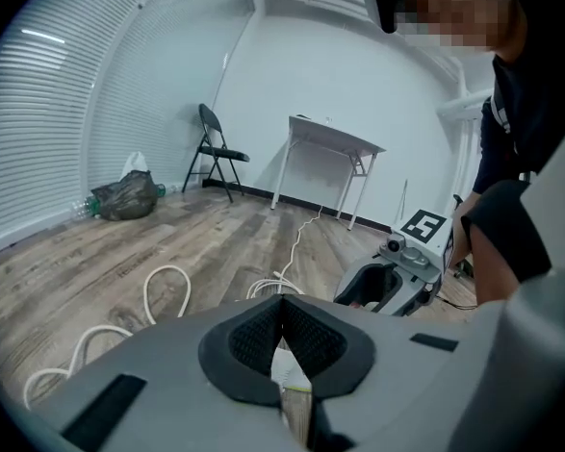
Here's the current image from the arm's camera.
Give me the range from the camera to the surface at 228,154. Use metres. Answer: 1.052 m.
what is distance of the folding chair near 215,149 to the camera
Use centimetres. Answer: 103.2 cm.
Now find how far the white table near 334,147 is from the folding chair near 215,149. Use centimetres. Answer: 116.0 cm.
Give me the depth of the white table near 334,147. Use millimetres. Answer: 1366 mm.
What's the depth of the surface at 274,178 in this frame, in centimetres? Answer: 163.2 cm.
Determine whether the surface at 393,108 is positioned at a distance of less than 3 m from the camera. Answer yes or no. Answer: Yes.
